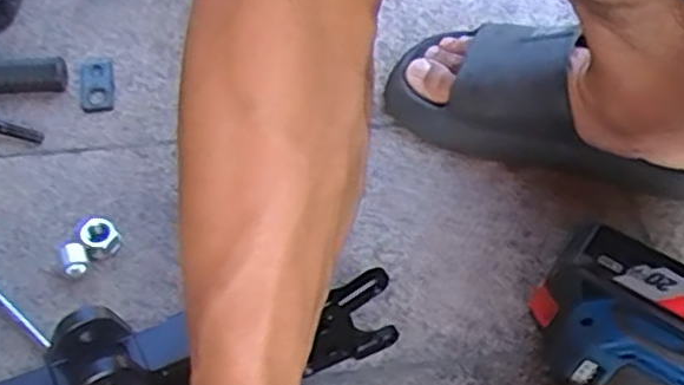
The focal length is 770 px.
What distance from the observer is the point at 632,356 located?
16.81 inches

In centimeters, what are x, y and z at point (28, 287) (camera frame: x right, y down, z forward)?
(-20.9, 6.3, 49.4)

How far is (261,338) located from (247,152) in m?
0.074

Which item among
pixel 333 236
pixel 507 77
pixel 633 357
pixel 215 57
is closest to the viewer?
pixel 215 57

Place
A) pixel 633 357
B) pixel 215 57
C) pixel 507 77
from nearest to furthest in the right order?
pixel 215 57 < pixel 633 357 < pixel 507 77

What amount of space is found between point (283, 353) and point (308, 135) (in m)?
0.089

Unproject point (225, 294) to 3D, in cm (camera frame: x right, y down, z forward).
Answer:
(-4.7, 4.2, 30.7)

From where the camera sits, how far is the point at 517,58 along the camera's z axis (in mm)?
567

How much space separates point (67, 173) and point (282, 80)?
0.313 meters

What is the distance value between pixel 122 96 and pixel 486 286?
0.313 m

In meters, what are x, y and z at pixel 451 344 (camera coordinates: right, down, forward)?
(0.071, 0.099, 0.502)

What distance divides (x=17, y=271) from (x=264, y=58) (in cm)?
30.1

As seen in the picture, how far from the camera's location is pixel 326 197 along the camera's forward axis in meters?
0.319

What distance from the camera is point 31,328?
477 mm

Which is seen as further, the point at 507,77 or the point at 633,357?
the point at 507,77

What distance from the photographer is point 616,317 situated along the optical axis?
1.438 ft

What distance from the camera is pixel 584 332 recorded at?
44.1cm

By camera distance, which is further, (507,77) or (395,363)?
(507,77)

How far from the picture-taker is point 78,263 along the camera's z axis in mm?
499

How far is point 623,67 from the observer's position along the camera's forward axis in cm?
51.3

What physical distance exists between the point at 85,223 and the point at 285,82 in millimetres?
274

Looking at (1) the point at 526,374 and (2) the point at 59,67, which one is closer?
(1) the point at 526,374

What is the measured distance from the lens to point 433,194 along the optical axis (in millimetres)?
570
